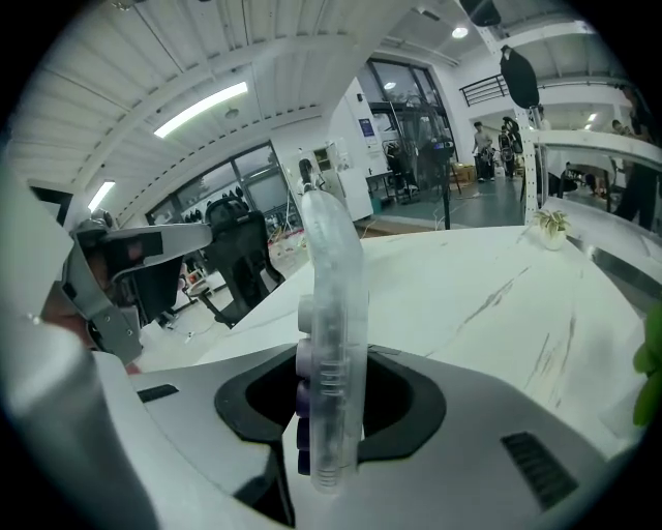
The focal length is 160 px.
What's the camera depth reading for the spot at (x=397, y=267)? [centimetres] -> 28.9 cm
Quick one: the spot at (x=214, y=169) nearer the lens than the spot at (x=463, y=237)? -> no
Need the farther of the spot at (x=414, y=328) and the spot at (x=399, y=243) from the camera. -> the spot at (x=399, y=243)
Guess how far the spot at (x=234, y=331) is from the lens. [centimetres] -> 27.9 cm
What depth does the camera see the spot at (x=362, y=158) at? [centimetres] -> 303.6 cm
